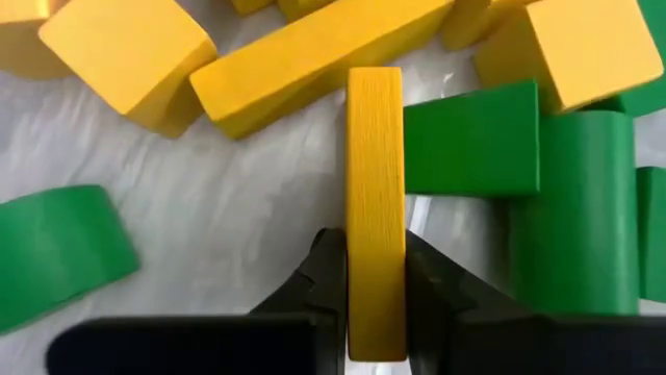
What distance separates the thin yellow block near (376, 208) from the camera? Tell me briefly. 8.3 cm from the camera.
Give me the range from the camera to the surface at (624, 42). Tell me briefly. Somewhere near 8.7 cm.
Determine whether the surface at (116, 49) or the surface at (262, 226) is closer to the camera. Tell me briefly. the surface at (116, 49)
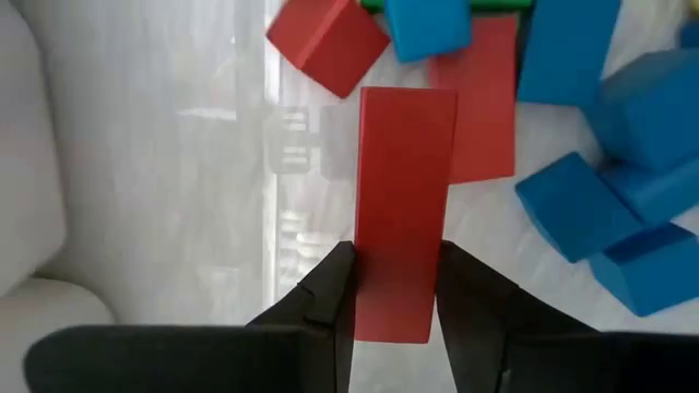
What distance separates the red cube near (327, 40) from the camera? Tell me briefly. 12.7 cm from the camera.
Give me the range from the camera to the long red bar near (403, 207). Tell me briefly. Somewhere near 9.4 cm.
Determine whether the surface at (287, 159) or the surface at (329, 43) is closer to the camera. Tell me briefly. the surface at (329, 43)
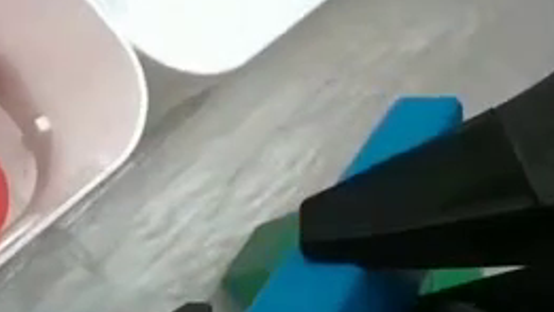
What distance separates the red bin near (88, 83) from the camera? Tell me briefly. 18.5 cm from the camera.
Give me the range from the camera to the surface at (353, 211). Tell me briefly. Somewhere near 11.0 cm.
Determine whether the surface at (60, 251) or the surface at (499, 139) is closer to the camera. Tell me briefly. the surface at (499, 139)
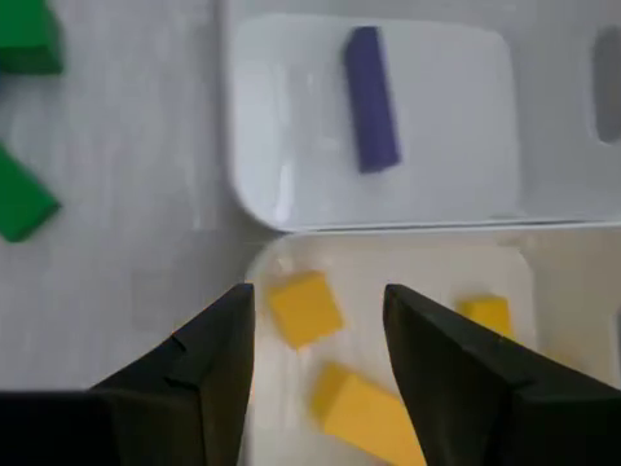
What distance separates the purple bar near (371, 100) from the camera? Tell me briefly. 23.7 cm from the camera.
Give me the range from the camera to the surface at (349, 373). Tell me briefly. Somewhere near 21.7 cm.
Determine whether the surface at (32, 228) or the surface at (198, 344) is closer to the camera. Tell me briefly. the surface at (198, 344)
